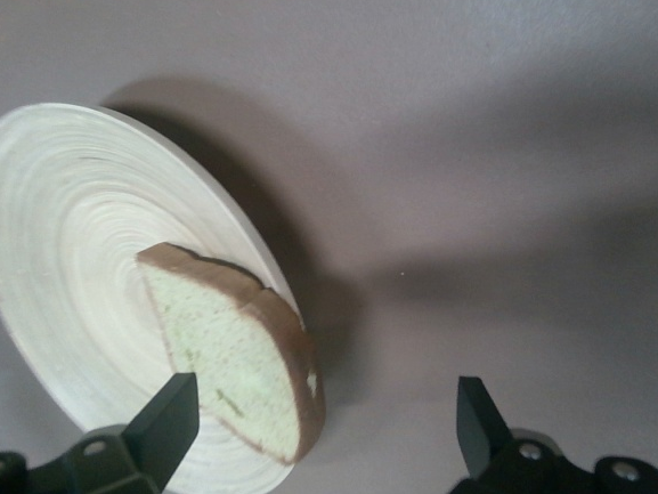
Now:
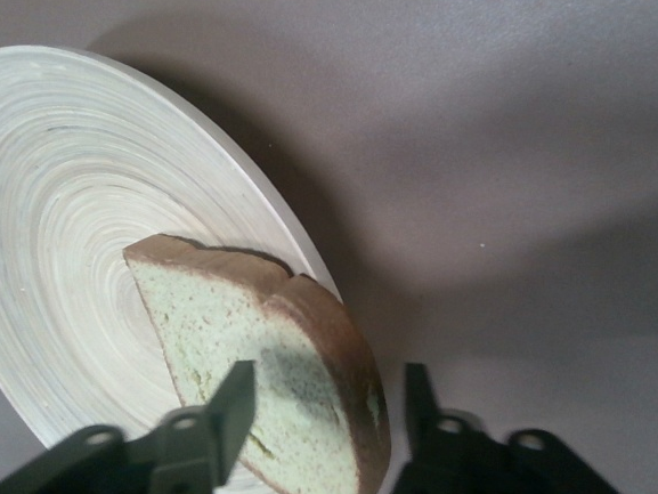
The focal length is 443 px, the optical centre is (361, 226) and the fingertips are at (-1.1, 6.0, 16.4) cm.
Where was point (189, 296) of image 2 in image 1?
[187, 296]
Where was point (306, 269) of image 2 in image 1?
[272, 285]
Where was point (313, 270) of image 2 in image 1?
[277, 287]
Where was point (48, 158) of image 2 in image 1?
[78, 177]
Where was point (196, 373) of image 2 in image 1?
[188, 352]
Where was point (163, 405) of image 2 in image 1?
[158, 375]
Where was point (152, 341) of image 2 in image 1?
[152, 324]
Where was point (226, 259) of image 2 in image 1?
[216, 272]
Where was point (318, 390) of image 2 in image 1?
[275, 370]
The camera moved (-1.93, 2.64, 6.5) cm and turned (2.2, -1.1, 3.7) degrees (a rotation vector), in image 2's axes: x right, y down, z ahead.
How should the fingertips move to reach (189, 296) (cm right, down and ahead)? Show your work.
Same point in image 1: (187, 296)
Lens distortion: small
With the camera's turn undone = (187, 296) rotated by (-2.2, 1.1, -3.7) degrees = (201, 324)
Shift in y = 324 − 296 = 28 px
Pixels from centre = 324 − 226 = 98 px
Depth = (focal length × move down − pixels from centre × move ahead) / shift = (443 × 2.64 − 98 × 6.5) / 28 = (1169.52 − 637) / 28 = 532.52 / 28 = 19.0 cm
Right of the camera = (x − centre x) × depth / focal length = (189 − 361) × 19.0 / 443 = -7.4 cm
Down from the camera = (y − centre y) × depth / focal length = (296 − 226) × 19.0 / 443 = 3.0 cm
From the fingertips = (right, down, depth) − fingertips = (-7.4, 3.0, 19.0) − (-1.1, 6.0, 16.4) = (-6.3, -3.0, 2.6) cm
Would closing now pinch that exact spot? no
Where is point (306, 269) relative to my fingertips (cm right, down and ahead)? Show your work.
Same point in image 1: (272, 285)
Lens distortion: small
With the camera's turn undone = (272, 285) rotated by (-2.2, 1.1, -3.7) degrees = (285, 308)
Shift in y = 308 − 269 = 39 px
Pixels from centre = 308 − 226 = 82 px
Depth = (focal length × move down − pixels from centre × move ahead) / shift = (443 × 2.64 − 82 × 6.5) / 39 = (1169.52 − 533) / 39 = 636.52 / 39 = 16.3 cm
Right of the camera = (x − centre x) × depth / focal length = (306 − 361) × 16.3 / 443 = -2.0 cm
Down from the camera = (y − centre y) × depth / focal length = (269 − 226) × 16.3 / 443 = 1.6 cm
From the fingertips = (right, down, depth) − fingertips = (-2.0, 1.6, 16.3) − (-1.1, 6.0, 16.4) = (-0.9, -4.4, -0.1) cm
Would closing now pinch that exact spot? no
